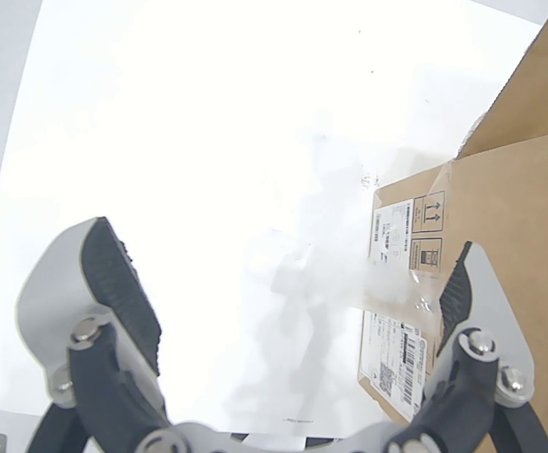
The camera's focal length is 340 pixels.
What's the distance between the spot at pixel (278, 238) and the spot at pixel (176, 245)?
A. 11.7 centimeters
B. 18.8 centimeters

A

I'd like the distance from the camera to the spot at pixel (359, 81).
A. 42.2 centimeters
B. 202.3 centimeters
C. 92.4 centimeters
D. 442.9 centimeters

A

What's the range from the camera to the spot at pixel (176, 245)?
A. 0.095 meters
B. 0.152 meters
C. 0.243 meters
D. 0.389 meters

D

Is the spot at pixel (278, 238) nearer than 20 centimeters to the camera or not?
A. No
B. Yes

A

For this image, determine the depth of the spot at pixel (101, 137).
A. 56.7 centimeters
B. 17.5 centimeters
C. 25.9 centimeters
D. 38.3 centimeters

D

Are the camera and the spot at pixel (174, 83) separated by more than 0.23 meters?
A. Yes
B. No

A

